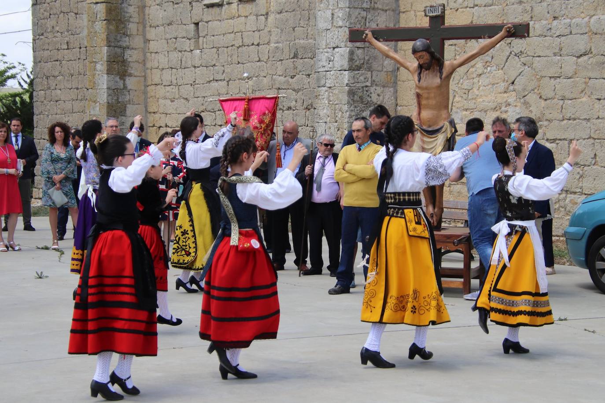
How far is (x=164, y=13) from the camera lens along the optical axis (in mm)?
17797

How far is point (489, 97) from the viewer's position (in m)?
12.1

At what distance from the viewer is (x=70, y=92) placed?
20266 mm

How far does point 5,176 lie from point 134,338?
24.8 ft

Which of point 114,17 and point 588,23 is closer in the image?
point 588,23

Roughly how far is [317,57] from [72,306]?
6.67 m

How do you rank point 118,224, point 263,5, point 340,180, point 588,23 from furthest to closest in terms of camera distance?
point 263,5
point 588,23
point 340,180
point 118,224

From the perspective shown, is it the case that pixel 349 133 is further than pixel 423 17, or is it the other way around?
pixel 423 17

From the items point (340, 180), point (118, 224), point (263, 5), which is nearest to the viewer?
point (118, 224)

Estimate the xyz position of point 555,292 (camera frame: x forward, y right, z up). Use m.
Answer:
(8.30, 2.41, -0.87)

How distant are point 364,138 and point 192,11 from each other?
9.90m

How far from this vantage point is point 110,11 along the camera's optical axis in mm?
17828

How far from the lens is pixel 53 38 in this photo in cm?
2080

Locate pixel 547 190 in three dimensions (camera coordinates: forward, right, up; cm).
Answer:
(570, 160, 7)

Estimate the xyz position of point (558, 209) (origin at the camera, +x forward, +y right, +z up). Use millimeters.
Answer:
(11445, 3356, -101)

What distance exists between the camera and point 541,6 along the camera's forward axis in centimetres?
1141

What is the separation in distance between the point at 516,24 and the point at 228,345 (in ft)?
14.4

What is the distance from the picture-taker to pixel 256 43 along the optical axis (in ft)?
51.6

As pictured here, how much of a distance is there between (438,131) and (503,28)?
1101 mm

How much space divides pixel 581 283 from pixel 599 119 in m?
2.98

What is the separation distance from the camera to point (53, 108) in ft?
68.5

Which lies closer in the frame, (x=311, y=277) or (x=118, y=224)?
(x=118, y=224)

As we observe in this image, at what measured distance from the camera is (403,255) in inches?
218
